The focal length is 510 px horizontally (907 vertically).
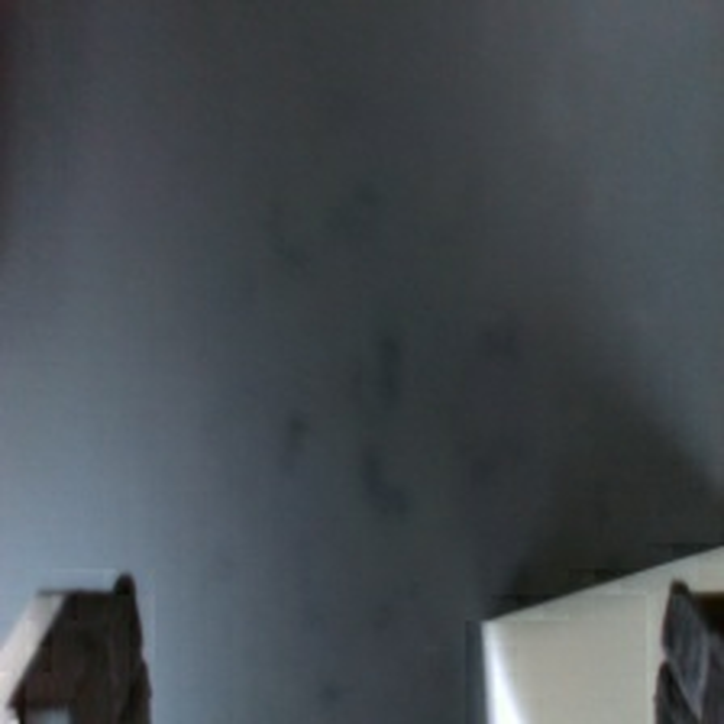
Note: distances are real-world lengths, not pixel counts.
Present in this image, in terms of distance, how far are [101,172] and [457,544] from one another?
0.148 meters

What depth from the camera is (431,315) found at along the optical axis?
0.607 feet

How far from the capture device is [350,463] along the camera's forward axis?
193 millimetres

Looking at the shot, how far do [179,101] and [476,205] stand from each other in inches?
3.97

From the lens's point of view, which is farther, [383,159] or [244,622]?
[244,622]

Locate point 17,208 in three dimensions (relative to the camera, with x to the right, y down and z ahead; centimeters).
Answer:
(-11.2, -2.7, 16.4)

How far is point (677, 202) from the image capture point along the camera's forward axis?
0.187m

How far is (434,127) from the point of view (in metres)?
0.173

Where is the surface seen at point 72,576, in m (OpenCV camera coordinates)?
(-0.108, 0.046, 0.189)

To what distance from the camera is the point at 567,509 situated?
0.676 ft

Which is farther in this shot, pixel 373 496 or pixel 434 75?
pixel 373 496

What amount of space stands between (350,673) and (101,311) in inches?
4.79

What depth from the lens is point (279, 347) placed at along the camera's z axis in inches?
7.15

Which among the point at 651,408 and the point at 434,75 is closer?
the point at 434,75

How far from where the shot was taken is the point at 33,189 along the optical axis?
0.163 meters

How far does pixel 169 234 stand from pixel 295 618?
0.312ft

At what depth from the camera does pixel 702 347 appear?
0.199 metres

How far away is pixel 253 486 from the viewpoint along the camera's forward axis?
0.624ft

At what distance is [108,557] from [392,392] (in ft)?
0.362

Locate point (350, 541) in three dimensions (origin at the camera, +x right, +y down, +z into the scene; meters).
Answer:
(-0.006, 0.041, 0.199)

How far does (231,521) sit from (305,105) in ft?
0.297
